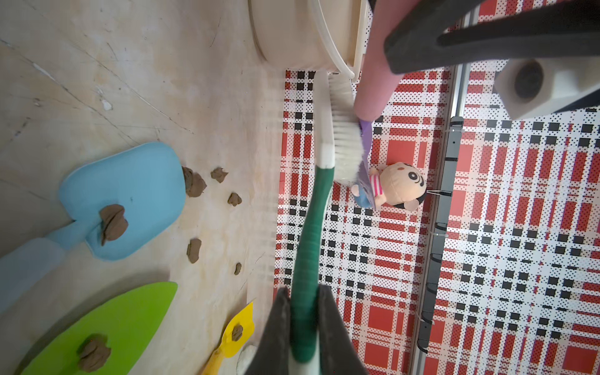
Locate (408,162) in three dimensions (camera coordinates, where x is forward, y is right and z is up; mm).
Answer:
(593, 301, 59)

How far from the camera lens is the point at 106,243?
147 millimetres

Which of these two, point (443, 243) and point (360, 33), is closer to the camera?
point (360, 33)

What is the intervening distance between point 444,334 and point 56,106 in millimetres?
873

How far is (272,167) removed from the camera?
53.5 cm

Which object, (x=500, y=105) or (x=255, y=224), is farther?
(x=500, y=105)

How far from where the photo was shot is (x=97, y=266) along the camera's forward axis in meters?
0.150

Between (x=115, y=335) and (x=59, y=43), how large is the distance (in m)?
0.187

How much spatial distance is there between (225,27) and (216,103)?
97mm

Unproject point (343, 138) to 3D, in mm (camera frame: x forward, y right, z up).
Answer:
(126, 25, 25)

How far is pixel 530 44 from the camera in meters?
0.065

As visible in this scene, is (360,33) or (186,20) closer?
(186,20)

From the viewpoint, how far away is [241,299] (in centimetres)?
40.7

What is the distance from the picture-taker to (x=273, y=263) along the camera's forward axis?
0.629 metres

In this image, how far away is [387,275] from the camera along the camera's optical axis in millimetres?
638

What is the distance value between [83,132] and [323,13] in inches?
12.16

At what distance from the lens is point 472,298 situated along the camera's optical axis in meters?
0.591

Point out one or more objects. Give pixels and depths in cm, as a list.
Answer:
- green-and-white brush (311, 227): 9.8 cm
- blue trowel (130, 194): 16.4 cm
- cream bucket (308, 32): 31.8 cm
